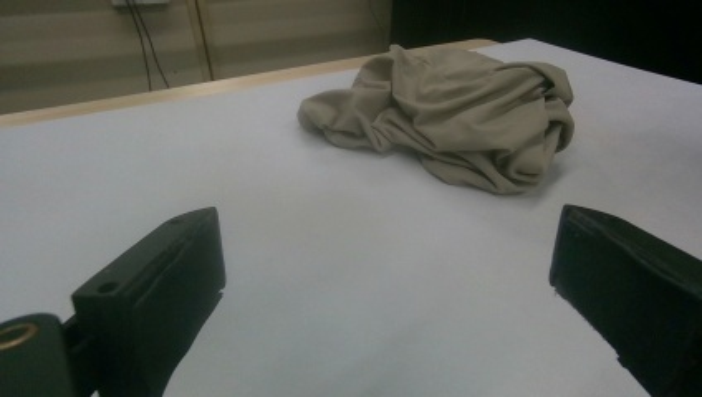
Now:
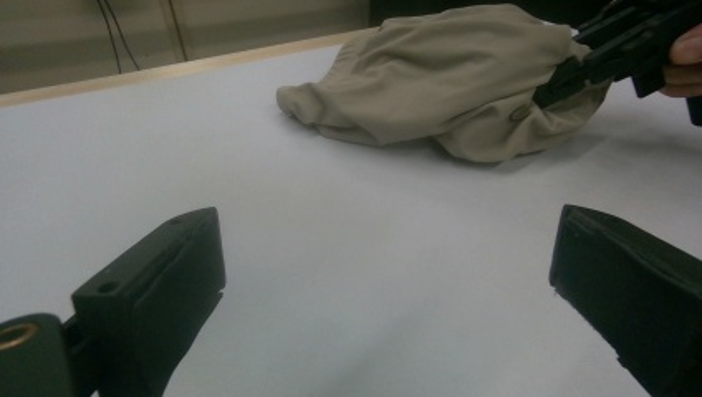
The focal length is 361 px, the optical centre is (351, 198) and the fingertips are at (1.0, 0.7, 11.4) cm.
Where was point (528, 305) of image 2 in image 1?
[533, 312]
